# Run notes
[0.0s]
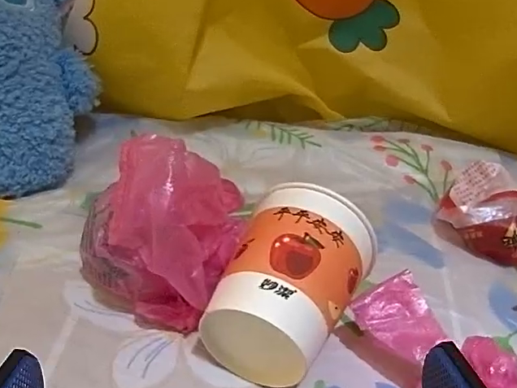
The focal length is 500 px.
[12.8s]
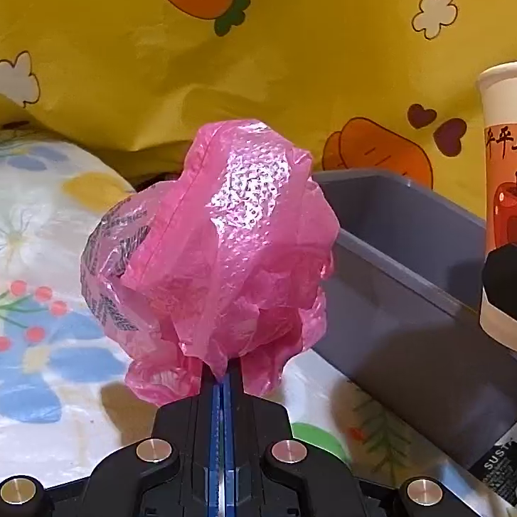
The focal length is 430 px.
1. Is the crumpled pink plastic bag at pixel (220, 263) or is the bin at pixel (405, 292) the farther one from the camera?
the bin
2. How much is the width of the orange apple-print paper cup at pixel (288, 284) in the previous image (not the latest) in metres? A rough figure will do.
approx. 0.06 metres
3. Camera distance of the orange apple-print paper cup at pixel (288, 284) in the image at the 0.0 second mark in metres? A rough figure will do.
approx. 0.21 metres
